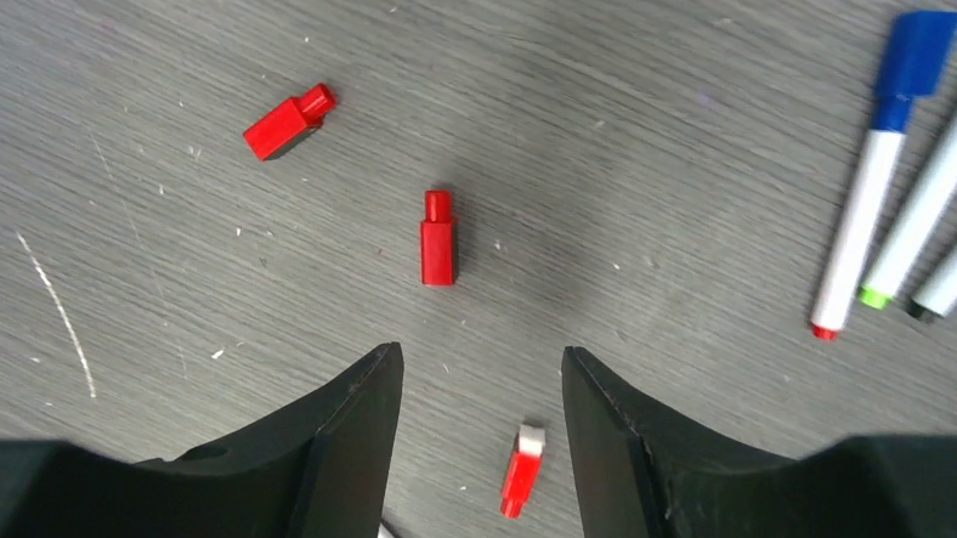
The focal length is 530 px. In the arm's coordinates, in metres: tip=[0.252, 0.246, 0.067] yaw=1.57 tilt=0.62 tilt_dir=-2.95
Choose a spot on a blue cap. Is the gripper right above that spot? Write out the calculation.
Blue cap: at (918, 46)
Spot straight below the gripper: (500, 301)
Error right in the image ≈ 0.123 m
Error up in the image ≈ 0.085 m
Image right, in the arm's axes = (cos(yaw), sin(yaw)) = (cos(1.57), sin(1.57)) = (0.001, 1.000)
Image up, in the arm's axes = (-sin(yaw), cos(yaw)) = (-1.000, 0.001)
Move = error right × image right + error up × image up = 0.123 × (0.001, 1.000) + 0.085 × (-1.000, 0.001) = (-0.085, 0.123) m
Goal = tip + move = (0.252, 0.246) + (-0.085, 0.123) = (0.167, 0.369) m
Distance to move = √((-0.085)² + 0.123²) = 0.150 m
Lined up (within 0.02 m)? 0.150 ≥ 0.02, so no
